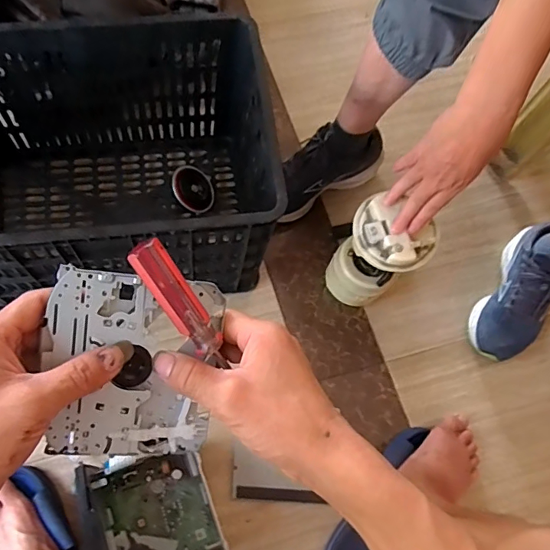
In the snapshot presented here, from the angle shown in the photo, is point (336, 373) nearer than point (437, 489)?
No

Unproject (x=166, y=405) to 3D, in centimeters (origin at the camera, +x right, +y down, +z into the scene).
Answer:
(-7.8, 9.3, 31.4)

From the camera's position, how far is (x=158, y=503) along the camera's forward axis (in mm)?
676

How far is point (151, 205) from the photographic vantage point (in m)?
0.867

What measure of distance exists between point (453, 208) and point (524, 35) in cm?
51.3

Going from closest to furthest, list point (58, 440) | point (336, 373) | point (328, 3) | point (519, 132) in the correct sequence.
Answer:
point (58, 440)
point (336, 373)
point (519, 132)
point (328, 3)

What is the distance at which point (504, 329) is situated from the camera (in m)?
0.832

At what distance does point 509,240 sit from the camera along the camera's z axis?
0.956m

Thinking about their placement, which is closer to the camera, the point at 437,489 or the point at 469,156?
the point at 469,156

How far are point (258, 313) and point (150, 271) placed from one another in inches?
22.57

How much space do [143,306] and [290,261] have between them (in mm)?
601

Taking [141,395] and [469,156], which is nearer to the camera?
[141,395]

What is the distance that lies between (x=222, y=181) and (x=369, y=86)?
1.059ft

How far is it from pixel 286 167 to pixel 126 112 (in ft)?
1.003

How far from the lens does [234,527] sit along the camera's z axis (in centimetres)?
69.9

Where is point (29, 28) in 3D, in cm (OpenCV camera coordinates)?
(-35.2, -34.6, 65.8)

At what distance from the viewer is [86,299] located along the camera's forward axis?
283mm

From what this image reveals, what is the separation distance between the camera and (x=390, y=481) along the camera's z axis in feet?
0.869

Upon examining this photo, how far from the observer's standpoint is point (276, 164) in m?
0.637

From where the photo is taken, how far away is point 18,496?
24.14 inches

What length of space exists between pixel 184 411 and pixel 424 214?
17.80 inches

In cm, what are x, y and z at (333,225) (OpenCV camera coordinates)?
(10.5, -8.8, 91.8)

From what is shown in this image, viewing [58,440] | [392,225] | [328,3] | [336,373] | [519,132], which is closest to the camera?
[58,440]
